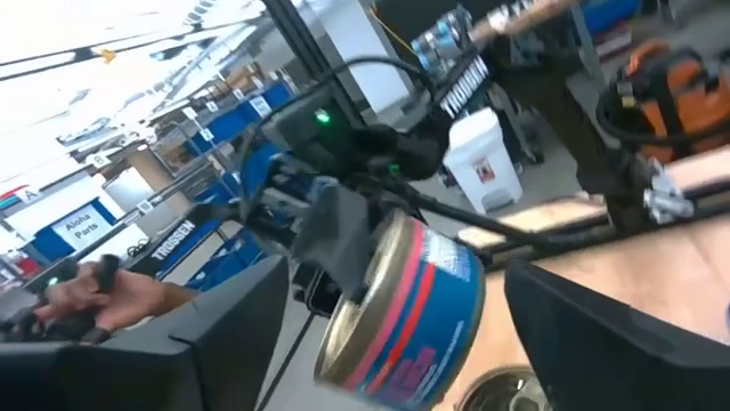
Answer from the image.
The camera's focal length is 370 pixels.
### Please check if the fingers are aligned to the blue-and-red labelled round tin seen at [394, 363] within 30 mm. True or false?
false

### From the tips of the fingers, how far forward along the approach axis is the blue-and-red labelled round tin seen at [394, 363]? No need to be exact. Tell me briefly.
Roughly 32 mm.

